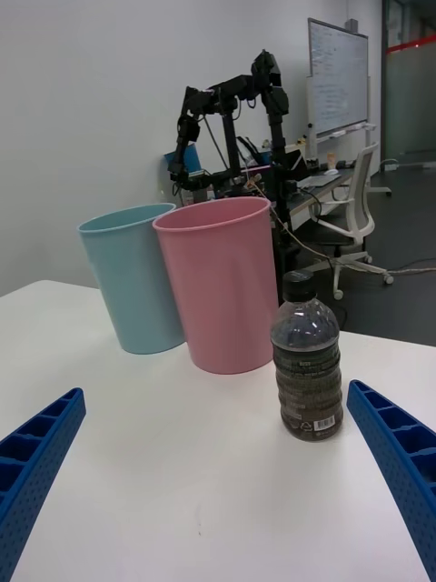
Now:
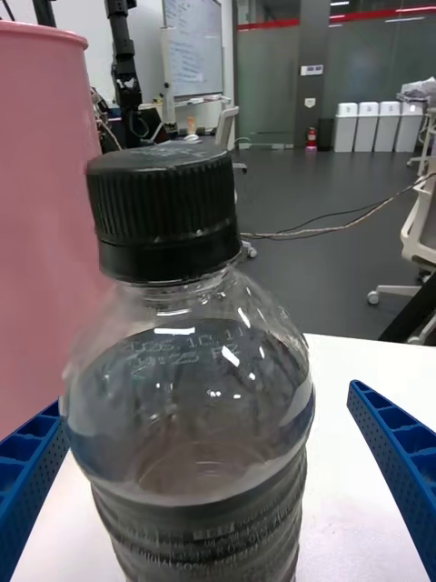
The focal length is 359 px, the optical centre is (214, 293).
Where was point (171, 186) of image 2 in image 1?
[298, 287]
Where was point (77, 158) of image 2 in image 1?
[265, 254]
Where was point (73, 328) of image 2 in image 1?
[257, 322]
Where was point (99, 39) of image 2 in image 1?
hidden
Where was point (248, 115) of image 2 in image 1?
[396, 135]
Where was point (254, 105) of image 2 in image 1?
[403, 125]
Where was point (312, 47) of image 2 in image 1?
out of view
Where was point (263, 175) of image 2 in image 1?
[410, 199]
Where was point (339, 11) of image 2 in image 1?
out of view
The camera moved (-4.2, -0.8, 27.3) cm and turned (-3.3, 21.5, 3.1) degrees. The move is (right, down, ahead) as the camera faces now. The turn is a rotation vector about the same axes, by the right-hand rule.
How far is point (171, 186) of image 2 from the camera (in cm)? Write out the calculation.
Same point in image 1: (298, 287)
Lens distortion: small
Corrected for the turn = (298, 287) rotated by (3.3, -21.5, -3.1) degrees = (160, 265)
Shift in y = 265 - 186 = 79 px
Pixels from centre = 265 - 293 = -28 px
Depth = (focal length * move down - pixels from centre * move ahead) / shift = (359 * (-0.8) - (-28) * 27.3) / 79 = (-287.2 - (-764.4)) / 79 = 477.2 / 79 = 6.0 cm
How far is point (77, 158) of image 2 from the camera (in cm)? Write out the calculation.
Same point in image 1: (265, 254)
Lens distortion: small
Corrected for the turn = (265, 254) rotated by (3.3, -21.5, -3.1) degrees = (125, 233)
Shift in y = 233 - 158 = 75 px
Pixels from centre = 233 - 293 = -60 px
Depth = (focal length * move down - pixels from centre * move ahead) / shift = (359 * (-0.8) - (-60) * 27.3) / 75 = (-287.2 - (-1638)) / 75 = 1350.8 / 75 = 18.0 cm
